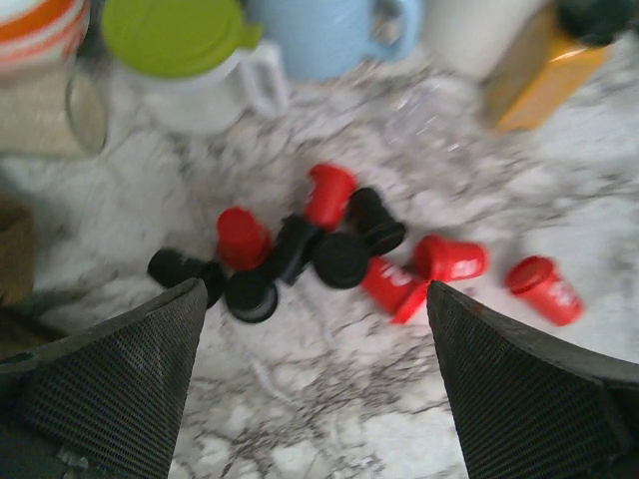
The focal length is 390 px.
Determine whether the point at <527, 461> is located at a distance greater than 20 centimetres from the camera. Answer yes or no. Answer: No.
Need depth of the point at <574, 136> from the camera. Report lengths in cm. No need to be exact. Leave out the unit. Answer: 33
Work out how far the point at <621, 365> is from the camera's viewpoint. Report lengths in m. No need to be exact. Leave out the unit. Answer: 0.07
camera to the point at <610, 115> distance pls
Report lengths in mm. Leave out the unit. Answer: 338
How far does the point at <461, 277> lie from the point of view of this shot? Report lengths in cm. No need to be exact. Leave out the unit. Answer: 26
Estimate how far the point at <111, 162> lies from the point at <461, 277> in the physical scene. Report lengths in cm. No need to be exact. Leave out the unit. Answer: 27
